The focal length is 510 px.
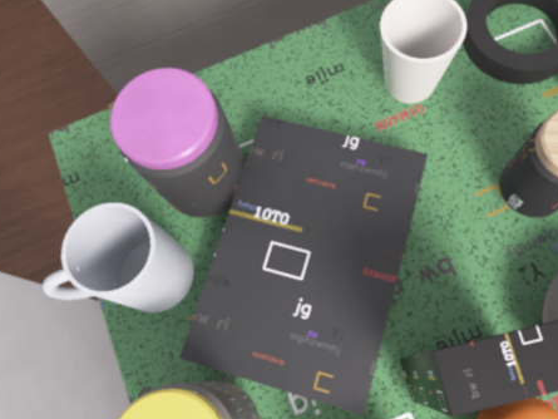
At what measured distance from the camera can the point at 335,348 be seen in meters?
0.409

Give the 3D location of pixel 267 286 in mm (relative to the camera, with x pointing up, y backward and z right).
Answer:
(-66, -432, -10)

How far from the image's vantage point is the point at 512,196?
0.443 meters

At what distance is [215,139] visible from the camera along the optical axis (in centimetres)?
39.4

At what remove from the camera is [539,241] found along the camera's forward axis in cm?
45.1

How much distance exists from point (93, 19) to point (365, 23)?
1.697 feet

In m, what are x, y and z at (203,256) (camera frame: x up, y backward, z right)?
(-0.045, -0.484, -0.071)

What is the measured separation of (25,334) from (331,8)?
0.828 metres

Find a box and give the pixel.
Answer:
(505,368)

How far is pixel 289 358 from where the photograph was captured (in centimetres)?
41.1

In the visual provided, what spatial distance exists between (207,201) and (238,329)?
0.377ft

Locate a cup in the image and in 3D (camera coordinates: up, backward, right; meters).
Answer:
(419, 37), at (0.165, -0.490, 0.135)

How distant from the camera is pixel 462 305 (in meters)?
0.442

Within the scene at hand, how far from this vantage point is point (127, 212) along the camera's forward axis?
408mm

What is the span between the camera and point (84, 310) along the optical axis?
105.6 centimetres
